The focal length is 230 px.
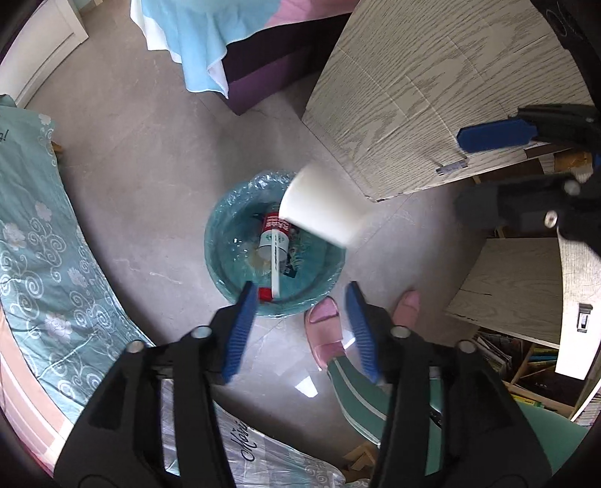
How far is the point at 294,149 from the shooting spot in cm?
63.5

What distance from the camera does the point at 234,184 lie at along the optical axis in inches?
23.69

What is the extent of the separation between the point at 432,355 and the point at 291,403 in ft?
2.482

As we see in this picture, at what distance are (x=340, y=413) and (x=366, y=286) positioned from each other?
49.7 cm

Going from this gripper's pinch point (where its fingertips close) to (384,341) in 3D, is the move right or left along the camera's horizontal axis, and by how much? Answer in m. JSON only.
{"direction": "right", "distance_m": 0.032}

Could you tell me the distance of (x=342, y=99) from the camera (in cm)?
41.9

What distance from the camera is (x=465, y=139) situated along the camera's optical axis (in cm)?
10.9

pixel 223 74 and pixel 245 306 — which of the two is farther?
pixel 223 74

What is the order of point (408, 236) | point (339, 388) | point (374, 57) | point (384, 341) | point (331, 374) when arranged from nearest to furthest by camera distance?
point (384, 341)
point (374, 57)
point (339, 388)
point (331, 374)
point (408, 236)

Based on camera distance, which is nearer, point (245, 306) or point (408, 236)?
point (245, 306)

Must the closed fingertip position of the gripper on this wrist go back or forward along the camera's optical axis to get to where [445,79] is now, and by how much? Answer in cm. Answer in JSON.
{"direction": "forward", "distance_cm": 8.1}

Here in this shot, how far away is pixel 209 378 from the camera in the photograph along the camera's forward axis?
6.5 centimetres

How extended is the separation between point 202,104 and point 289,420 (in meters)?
1.083

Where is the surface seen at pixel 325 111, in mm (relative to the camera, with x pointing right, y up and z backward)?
(56, 300, -497)

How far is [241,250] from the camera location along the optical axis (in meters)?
0.462

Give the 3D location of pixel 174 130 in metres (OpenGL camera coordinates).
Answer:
(-0.383, 0.315, -0.564)

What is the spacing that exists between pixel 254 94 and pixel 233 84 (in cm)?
13.7

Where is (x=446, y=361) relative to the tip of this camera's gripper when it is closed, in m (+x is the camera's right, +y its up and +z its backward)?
(0.053, -0.012, 0.067)

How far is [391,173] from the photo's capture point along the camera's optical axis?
477mm

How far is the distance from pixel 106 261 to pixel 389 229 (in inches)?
35.12

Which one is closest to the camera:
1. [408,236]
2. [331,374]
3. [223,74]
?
[223,74]

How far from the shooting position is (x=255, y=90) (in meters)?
0.516

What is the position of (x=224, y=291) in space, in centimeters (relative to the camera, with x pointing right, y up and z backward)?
(-12.3, -8.7, -34.4)

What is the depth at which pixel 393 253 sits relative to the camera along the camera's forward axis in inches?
27.19

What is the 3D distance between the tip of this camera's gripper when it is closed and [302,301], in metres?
0.259

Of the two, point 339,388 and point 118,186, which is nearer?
point 339,388

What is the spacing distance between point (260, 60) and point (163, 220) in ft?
1.571
